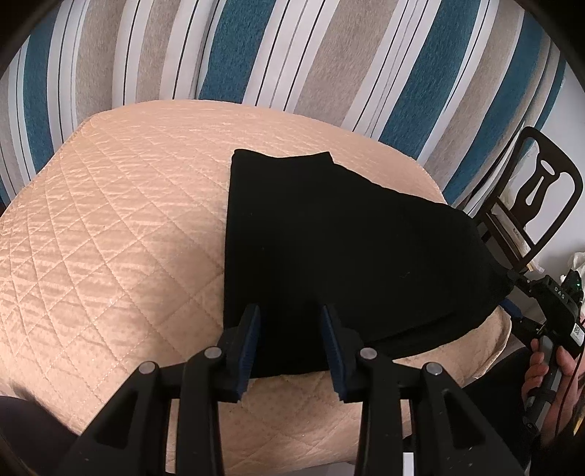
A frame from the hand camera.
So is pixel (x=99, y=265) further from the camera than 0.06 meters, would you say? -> Yep.
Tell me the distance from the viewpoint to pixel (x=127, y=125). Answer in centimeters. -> 23.9 centimeters.
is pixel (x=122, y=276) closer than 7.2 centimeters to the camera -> Nope.
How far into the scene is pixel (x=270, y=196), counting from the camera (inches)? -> 7.2 inches.
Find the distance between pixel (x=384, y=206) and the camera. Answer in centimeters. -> 23.2 centimeters.
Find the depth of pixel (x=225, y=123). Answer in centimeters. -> 29.4 centimeters.
